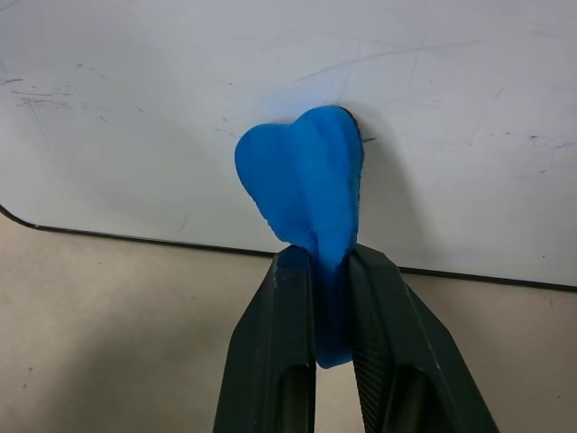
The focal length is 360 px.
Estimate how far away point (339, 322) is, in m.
0.083
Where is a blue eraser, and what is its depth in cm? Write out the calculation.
Location: (299, 167)
Edges: (290, 124), (349, 324)
Apparent span = √((349 - 290)² + (324 - 124)²) = 209 px
True span ≈ 5.1 cm
Distance from the camera = focal length · true span / apparent span = 360 · 5.1 / 209 = 8.8 cm
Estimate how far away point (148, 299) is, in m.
0.166
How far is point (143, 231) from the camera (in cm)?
17.2
